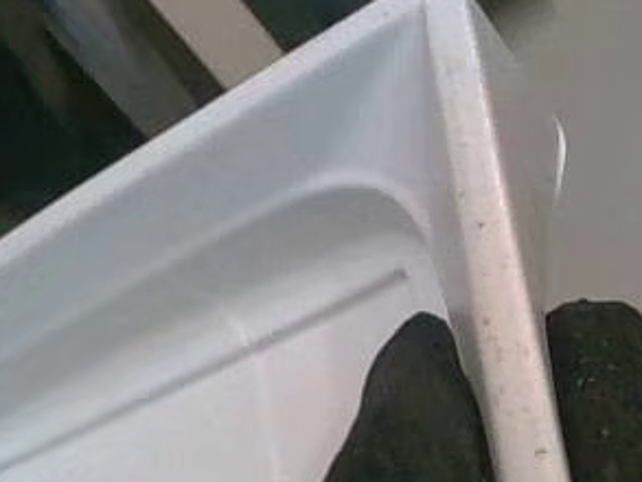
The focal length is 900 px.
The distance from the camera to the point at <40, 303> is 156 mm.
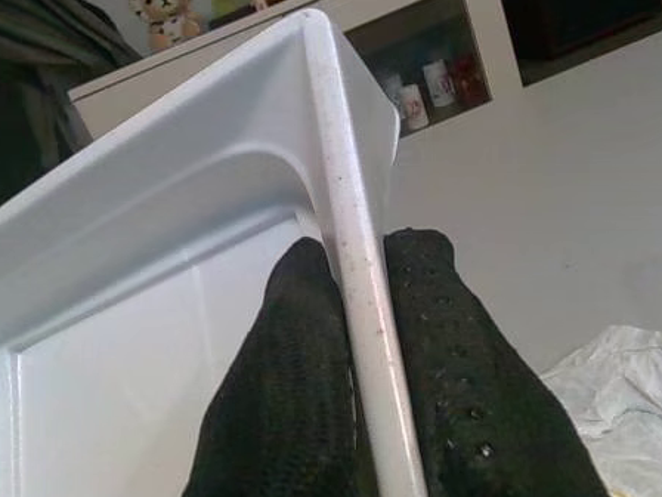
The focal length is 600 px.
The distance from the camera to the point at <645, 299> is 279 mm.
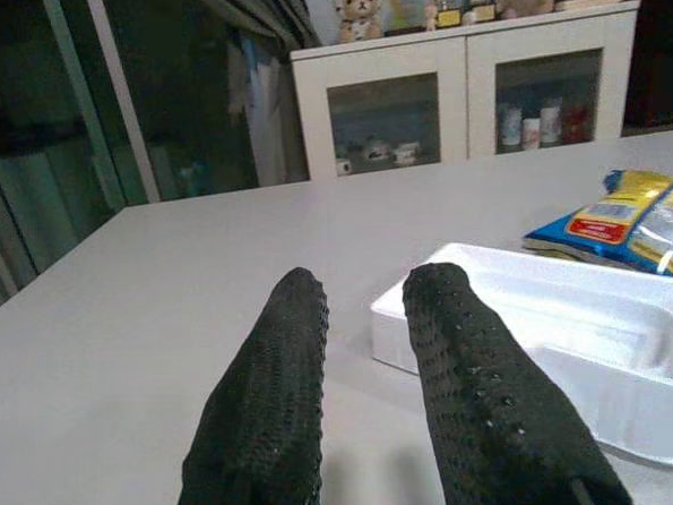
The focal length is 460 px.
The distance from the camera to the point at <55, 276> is 469 mm.
